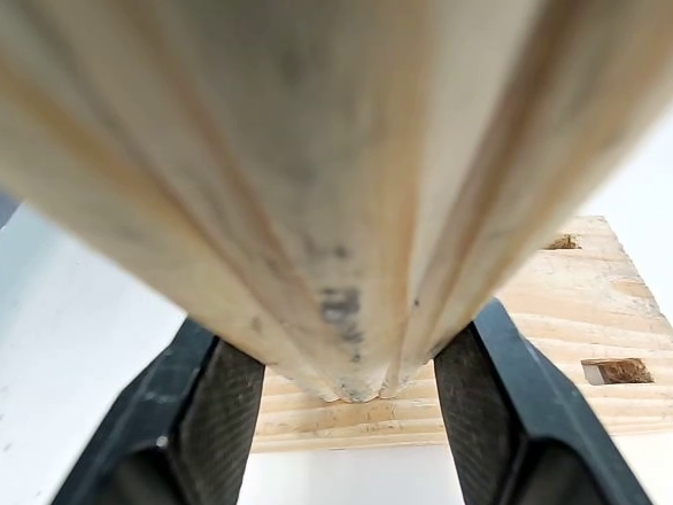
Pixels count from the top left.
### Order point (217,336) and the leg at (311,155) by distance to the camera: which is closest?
The leg at (311,155).

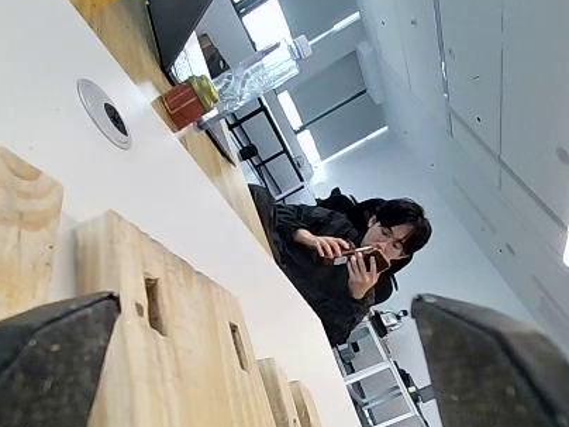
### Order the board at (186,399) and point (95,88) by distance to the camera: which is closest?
The board at (186,399).

